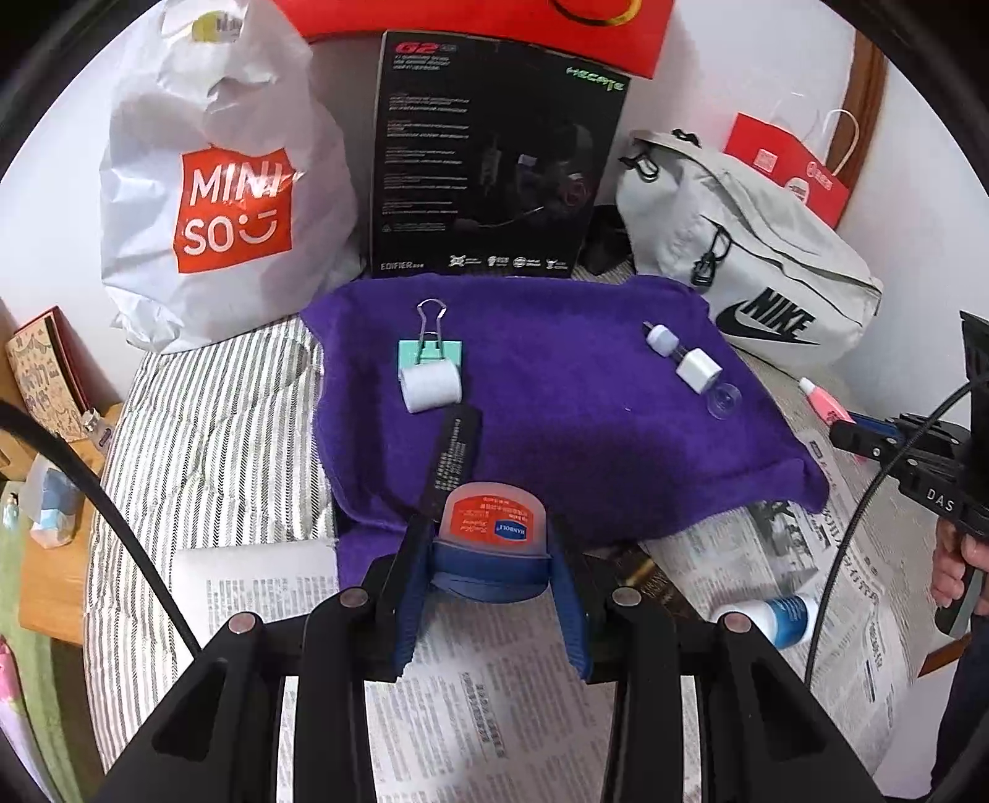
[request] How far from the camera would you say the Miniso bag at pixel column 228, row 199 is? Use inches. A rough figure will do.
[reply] About 6 in.
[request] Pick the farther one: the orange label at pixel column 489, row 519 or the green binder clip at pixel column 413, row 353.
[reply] I think the green binder clip.
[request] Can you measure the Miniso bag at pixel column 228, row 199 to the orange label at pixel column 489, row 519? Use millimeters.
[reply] It's about 237 mm.
